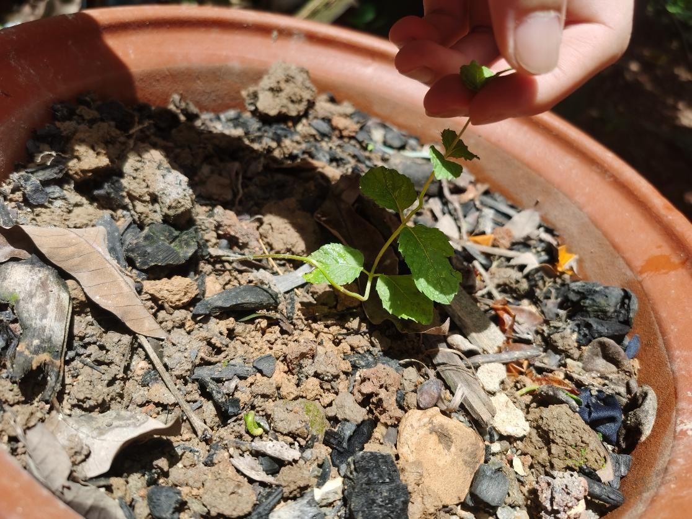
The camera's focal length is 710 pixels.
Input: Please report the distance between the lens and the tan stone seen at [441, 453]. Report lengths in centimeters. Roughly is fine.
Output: approximately 24 cm
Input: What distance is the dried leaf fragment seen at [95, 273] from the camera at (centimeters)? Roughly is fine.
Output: approximately 24 cm
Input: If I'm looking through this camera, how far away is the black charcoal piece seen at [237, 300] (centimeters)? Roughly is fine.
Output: approximately 26 cm
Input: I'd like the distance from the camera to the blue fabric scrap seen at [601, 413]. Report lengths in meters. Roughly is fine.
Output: approximately 0.25 m
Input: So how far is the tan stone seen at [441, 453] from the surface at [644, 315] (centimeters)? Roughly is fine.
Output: approximately 10 cm
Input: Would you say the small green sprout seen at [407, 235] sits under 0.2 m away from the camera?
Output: no
